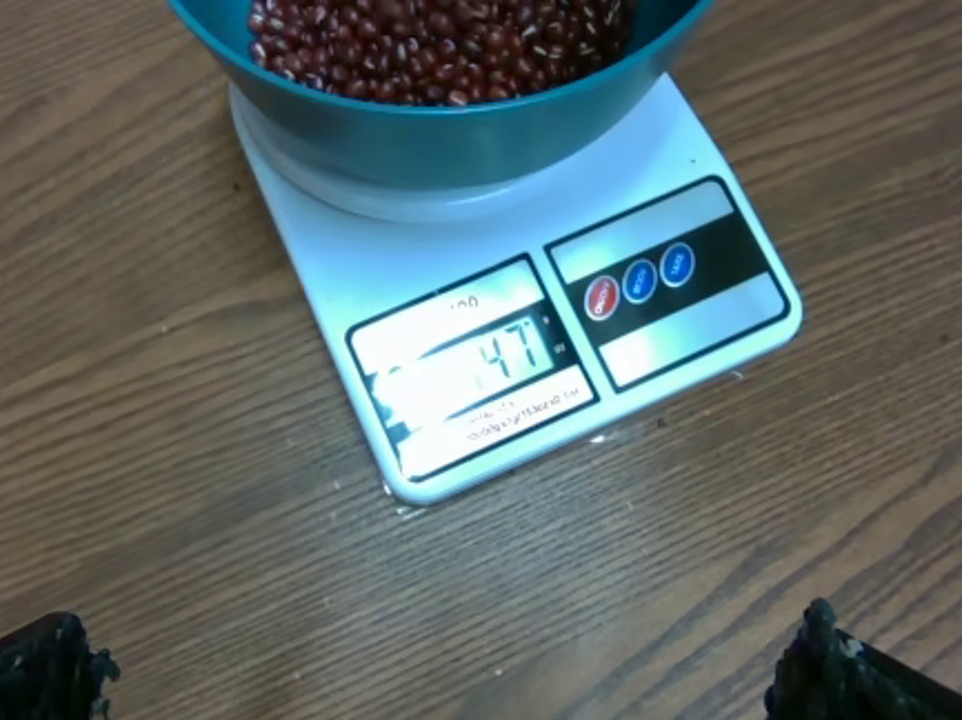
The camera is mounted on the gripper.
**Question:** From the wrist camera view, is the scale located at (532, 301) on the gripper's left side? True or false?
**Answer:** false

